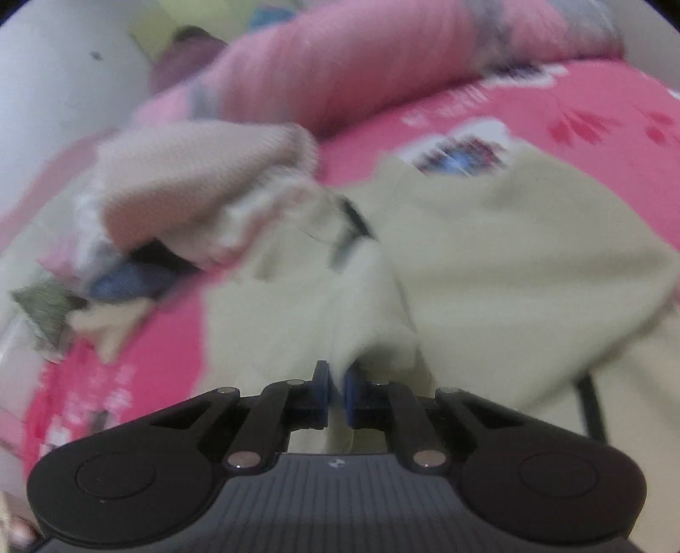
- camera depth of the surface at (215, 333): 13.3 inches
- the surface at (276, 95) depth estimate: 20.1 inches
- depth to the surface at (420, 313): 9.0 inches
- depth to the surface at (227, 418): 3.0 inches
- viewer distance to the surface at (284, 224): 15.2 inches
- the surface at (271, 212) or the surface at (406, 423) nearer camera: the surface at (406, 423)
